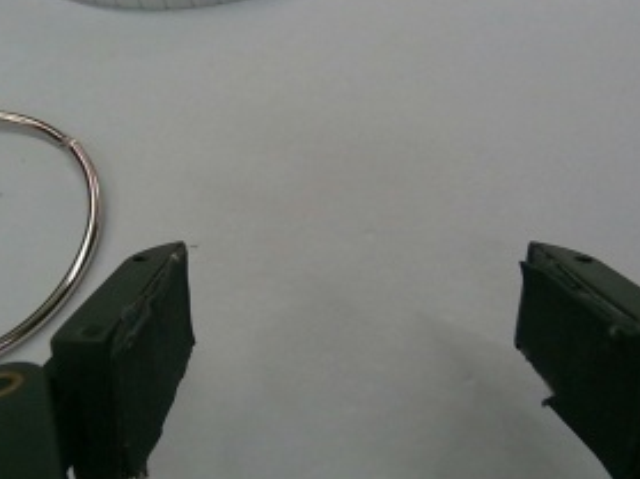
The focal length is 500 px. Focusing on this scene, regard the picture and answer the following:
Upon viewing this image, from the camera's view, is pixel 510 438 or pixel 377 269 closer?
pixel 510 438

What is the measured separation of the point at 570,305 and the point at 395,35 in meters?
0.14

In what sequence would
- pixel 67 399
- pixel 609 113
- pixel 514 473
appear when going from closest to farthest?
pixel 67 399
pixel 514 473
pixel 609 113

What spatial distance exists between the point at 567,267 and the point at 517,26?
136 mm

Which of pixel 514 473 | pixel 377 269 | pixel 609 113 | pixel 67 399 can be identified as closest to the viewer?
pixel 67 399

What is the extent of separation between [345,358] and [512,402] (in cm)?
4.1

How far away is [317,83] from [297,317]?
86 millimetres

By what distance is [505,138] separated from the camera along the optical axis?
15.9 centimetres

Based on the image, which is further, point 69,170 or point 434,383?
point 69,170

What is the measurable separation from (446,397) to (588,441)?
0.146 feet

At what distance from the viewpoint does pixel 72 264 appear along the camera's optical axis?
0.14m

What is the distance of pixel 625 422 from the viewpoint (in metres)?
0.07

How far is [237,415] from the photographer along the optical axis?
0.383 ft

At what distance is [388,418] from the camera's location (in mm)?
117

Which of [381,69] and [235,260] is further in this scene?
[381,69]

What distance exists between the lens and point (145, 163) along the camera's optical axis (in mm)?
155

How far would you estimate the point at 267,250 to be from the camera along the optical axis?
13.9 centimetres

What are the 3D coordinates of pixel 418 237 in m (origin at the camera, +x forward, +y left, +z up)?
(0.141, -0.028, 0.001)

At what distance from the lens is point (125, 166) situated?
155mm

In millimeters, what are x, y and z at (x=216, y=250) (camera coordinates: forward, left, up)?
(139, 29, -3)

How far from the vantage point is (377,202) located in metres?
0.15

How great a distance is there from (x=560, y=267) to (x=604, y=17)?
0.15m

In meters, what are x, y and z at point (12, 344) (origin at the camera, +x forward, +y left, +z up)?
(0.125, 0.078, -0.027)
